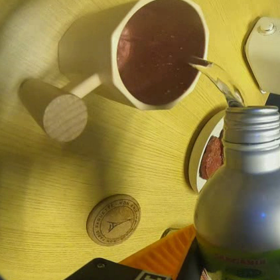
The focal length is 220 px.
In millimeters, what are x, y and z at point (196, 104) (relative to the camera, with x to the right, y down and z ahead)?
(96, -71, 369)

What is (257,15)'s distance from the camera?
1.305 ft

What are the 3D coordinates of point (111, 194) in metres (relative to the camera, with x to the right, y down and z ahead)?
(-0.044, 0.080, 0.289)

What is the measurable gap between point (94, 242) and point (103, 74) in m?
0.256

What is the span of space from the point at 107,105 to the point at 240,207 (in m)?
0.202

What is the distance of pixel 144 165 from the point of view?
0.323 meters

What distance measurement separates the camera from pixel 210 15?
0.991ft

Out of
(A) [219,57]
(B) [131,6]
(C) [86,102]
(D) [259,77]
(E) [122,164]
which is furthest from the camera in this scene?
(D) [259,77]

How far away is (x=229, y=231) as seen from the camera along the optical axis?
0.083 metres

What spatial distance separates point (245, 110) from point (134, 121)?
0.209 m

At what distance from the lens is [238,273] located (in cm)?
8.4

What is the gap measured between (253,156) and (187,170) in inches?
13.23

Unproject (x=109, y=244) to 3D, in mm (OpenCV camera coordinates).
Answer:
(-66, 166, 290)

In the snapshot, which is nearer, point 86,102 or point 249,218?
point 249,218

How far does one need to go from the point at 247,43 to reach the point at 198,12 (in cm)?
34.6

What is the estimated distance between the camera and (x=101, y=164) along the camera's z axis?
0.878 ft

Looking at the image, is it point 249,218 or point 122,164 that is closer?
point 249,218

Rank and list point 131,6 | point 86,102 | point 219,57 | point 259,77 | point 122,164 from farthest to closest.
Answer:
point 259,77 → point 219,57 → point 122,164 → point 86,102 → point 131,6

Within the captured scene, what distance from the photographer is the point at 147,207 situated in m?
0.349

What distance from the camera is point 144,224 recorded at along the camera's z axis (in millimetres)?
348

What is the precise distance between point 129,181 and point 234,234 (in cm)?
23.4

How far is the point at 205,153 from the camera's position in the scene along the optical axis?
1.308ft

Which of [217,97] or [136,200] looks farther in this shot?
[217,97]
